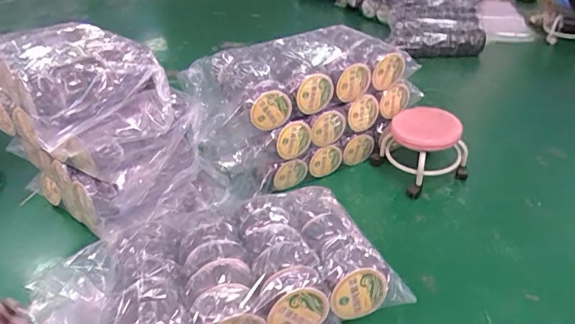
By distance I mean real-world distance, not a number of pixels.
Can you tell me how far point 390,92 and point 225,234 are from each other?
932 mm

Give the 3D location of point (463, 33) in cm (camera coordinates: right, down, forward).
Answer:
(102.9, -75.4, 256.1)

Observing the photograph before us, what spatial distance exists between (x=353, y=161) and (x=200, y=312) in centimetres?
100.6

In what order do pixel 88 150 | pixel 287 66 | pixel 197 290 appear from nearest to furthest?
pixel 197 290 < pixel 88 150 < pixel 287 66

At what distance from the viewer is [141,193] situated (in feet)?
4.575

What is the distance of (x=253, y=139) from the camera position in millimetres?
1627

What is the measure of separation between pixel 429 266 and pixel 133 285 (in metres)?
0.939

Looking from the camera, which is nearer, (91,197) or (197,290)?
(197,290)

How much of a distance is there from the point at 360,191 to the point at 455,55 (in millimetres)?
1266

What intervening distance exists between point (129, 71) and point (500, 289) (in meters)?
1.327

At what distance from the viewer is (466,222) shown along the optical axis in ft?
5.084

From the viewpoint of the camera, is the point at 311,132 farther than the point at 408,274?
Yes

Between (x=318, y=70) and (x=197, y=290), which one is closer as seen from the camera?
(x=197, y=290)

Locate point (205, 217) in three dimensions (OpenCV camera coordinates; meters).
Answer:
(-0.232, 0.157, 1.231)

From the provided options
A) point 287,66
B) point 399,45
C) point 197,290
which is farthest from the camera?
point 399,45

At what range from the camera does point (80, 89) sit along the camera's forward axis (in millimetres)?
1309

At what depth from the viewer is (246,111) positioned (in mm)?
1497

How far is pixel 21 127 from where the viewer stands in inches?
60.68

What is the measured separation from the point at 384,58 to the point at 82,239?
1381 millimetres

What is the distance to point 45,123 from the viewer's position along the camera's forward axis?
116.4cm

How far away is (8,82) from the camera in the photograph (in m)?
1.407

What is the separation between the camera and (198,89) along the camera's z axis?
5.027 feet

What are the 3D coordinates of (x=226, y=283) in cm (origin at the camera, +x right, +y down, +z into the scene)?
(-14.4, 28.5, 102.6)
